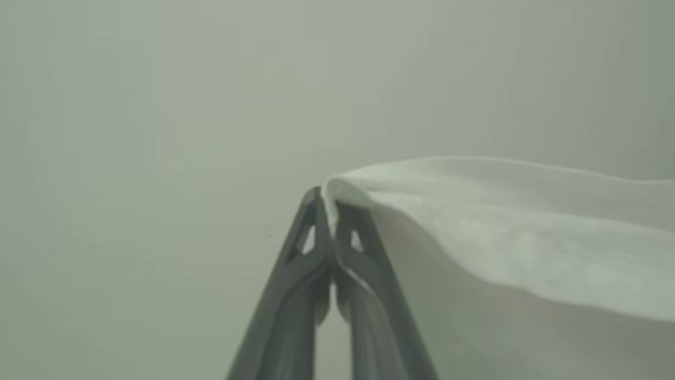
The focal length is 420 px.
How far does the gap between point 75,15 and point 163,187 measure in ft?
0.54

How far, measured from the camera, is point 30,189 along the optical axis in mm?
345

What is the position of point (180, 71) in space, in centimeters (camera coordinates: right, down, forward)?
(-13.5, -10.3, 35.6)

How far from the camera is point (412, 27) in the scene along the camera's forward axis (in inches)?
15.09

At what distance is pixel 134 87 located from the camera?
0.35 m

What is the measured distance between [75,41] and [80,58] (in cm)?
1.5

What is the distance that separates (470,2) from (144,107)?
0.32 m

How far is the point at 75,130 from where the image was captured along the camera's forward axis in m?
0.35

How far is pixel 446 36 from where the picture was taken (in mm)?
390

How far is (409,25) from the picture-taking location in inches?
15.06

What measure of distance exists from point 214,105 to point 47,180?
151mm

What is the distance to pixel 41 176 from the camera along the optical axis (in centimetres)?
34.6

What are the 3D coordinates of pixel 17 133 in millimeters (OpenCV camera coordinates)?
(-267, -47, 343)

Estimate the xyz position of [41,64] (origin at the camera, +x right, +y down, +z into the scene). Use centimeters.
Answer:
(-25.0, -10.6, 34.4)

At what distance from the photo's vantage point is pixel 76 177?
0.35m

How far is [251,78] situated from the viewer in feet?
1.19
